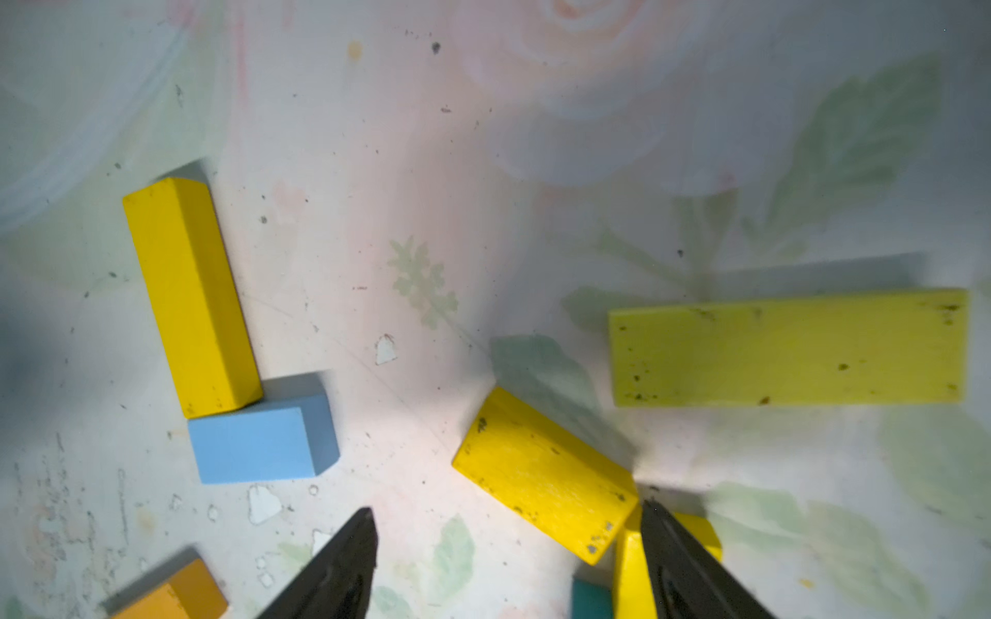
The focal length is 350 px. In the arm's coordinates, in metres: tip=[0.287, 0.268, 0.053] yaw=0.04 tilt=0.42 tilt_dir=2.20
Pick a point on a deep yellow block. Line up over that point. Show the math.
Deep yellow block: at (528, 462)
Where the gripper would land: (518, 465)
Error right in the image ≈ 0.003 m
Error up in the image ≈ 0.001 m
Image right, in the arm's axes = (cos(yaw), sin(yaw)) = (cos(0.04), sin(0.04)) = (0.999, 0.040)
Image up, in the arm's axes = (-sin(yaw), cos(yaw)) = (-0.040, 0.999)
Move = error right × image right + error up × image up = 0.003 × (0.999, 0.040) + 0.001 × (-0.040, 0.999) = (0.003, 0.001) m
New position = tip + move = (0.287, 0.268) + (0.003, 0.001) = (0.290, 0.269) m
Distance to move = √(0.003² + 0.001²) = 0.003 m
Already lined up (within 0.02 m)? 0.003 < 0.02, so yes
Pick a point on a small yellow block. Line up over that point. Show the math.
Small yellow block: at (631, 576)
Where the gripper would land: (518, 465)
Error right in the image ≈ 0.039 m
Error up in the image ≈ -0.034 m
Image right, in the arm's axes = (cos(yaw), sin(yaw)) = (cos(0.04), sin(0.04)) = (0.999, 0.040)
Image up, in the arm's axes = (-sin(yaw), cos(yaw)) = (-0.040, 0.999)
Move = error right × image right + error up × image up = 0.039 × (0.999, 0.040) + (-0.034) × (-0.040, 0.999) = (0.040, -0.032) m
New position = tip + move = (0.287, 0.268) + (0.040, -0.032) = (0.327, 0.236) m
Distance to move = √(0.040² + (-0.032)²) = 0.051 m
Already lined up (within 0.02 m)? 0.051 ≥ 0.02, so no
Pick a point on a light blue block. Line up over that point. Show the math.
Light blue block: at (273, 441)
Where the gripper would land: (518, 465)
Error right in the image ≈ -0.101 m
Error up in the image ≈ -0.003 m
Image right, in the arm's axes = (cos(yaw), sin(yaw)) = (cos(0.04), sin(0.04)) = (0.999, 0.040)
Image up, in the arm's axes = (-sin(yaw), cos(yaw)) = (-0.040, 0.999)
Move = error right × image right + error up × image up = -0.101 × (0.999, 0.040) + (-0.003) × (-0.040, 0.999) = (-0.101, -0.007) m
New position = tip + move = (0.287, 0.268) + (-0.101, -0.007) = (0.186, 0.261) m
Distance to move = √((-0.101)² + (-0.007)²) = 0.101 m
Already lined up (within 0.02 m)? 0.101 ≥ 0.02, so no
